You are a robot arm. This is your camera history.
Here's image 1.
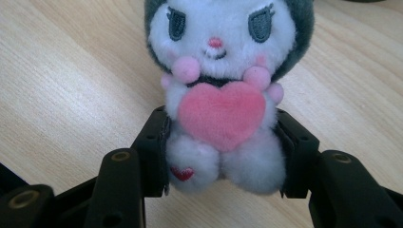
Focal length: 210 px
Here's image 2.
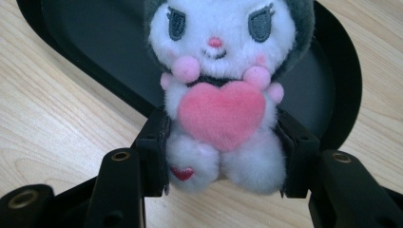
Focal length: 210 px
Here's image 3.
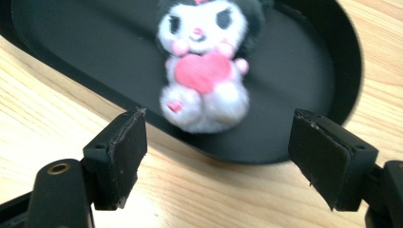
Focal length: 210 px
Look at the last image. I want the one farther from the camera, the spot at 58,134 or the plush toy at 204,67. The spot at 58,134, by depth.
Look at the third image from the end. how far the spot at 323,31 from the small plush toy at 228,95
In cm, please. About 13.0 cm, straight-line.
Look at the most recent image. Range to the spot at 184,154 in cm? Its depth is about 15.4 cm.
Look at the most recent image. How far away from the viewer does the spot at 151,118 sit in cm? Somewhere near 15.8 cm.
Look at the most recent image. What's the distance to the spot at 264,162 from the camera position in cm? Estimated at 15.2 cm.
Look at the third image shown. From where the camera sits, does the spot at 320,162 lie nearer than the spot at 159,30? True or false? True
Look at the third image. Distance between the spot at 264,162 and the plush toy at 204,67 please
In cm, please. About 8.5 cm apart.
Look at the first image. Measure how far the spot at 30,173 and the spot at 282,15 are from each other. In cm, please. Around 17.0 cm, point to point.
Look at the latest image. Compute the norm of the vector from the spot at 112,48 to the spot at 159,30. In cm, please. I'd say 6.0 cm.
